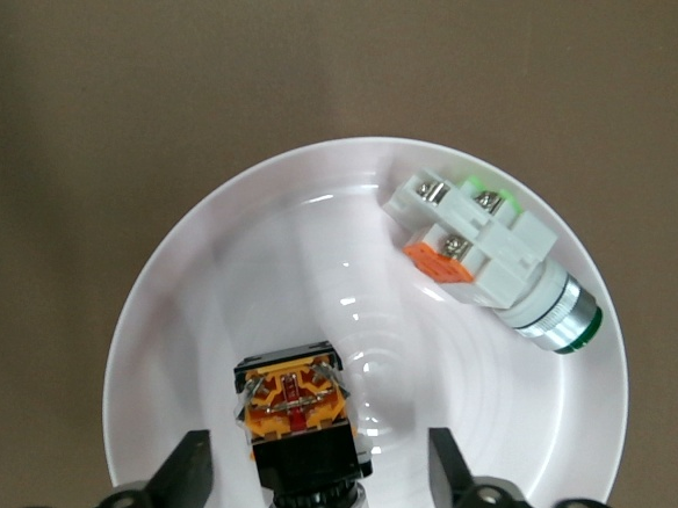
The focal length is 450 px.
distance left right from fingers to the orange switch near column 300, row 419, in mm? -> left: 5
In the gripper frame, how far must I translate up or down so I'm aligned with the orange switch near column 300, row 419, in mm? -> up: 18
